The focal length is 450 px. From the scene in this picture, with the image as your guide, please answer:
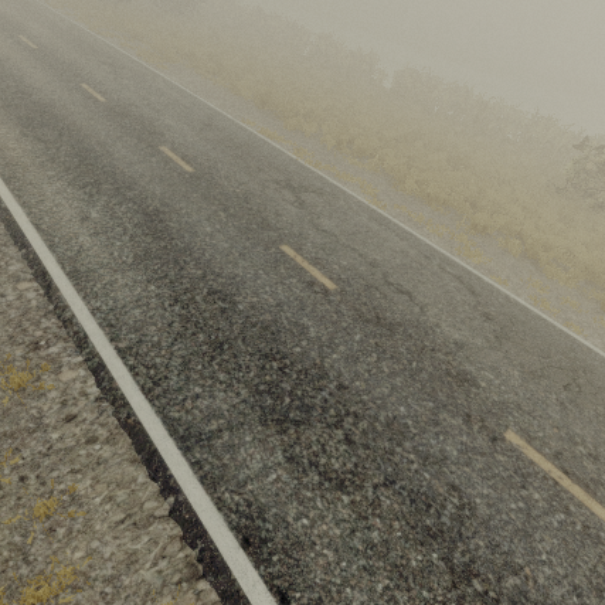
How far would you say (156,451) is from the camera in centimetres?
509

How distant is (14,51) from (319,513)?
17870 mm

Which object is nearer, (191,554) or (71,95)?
(191,554)

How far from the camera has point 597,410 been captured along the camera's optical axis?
6681 mm

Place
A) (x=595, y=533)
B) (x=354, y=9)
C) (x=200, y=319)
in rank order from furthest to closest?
(x=354, y=9), (x=200, y=319), (x=595, y=533)

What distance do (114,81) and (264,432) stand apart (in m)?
14.3

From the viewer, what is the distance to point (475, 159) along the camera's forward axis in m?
16.8

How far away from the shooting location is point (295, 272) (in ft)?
26.3

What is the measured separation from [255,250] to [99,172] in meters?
4.05

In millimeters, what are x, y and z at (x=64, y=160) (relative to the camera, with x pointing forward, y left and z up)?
(9841, 5009, 3041)

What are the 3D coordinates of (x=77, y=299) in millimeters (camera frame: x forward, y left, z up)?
(6671, 3148, 68)

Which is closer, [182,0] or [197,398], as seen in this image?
[197,398]

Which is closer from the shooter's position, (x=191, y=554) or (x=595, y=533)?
(x=191, y=554)

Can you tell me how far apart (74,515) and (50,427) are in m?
1.10

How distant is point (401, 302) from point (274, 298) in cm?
229

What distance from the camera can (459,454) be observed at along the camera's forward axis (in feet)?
18.3

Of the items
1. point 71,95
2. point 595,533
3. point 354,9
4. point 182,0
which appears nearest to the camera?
point 595,533

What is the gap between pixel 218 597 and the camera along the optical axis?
4.21m

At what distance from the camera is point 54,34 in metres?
18.5

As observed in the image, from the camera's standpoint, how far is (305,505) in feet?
15.8

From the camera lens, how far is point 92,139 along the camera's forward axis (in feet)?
35.8

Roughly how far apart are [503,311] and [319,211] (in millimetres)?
4509

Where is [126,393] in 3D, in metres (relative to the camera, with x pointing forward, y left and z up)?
(5.58, 2.04, -1.04)
